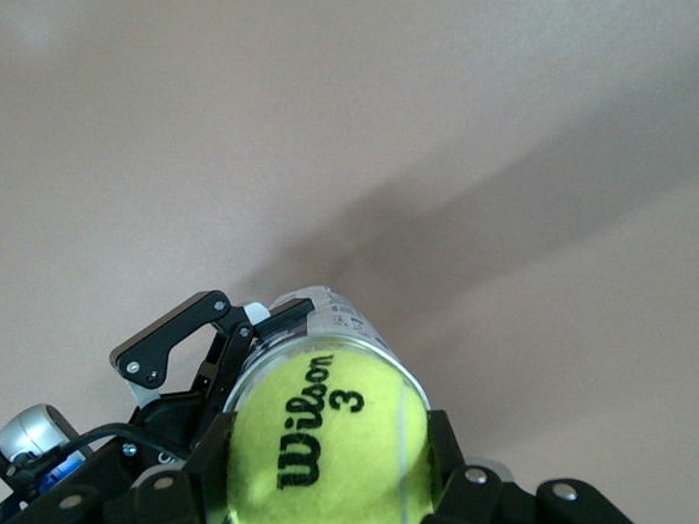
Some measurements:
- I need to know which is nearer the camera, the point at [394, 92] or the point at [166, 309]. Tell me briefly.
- The point at [394, 92], I think.
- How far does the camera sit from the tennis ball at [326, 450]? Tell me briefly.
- About 12.1 centimeters from the camera.
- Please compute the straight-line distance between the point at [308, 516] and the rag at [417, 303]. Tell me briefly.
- There isn't a rag in this view.
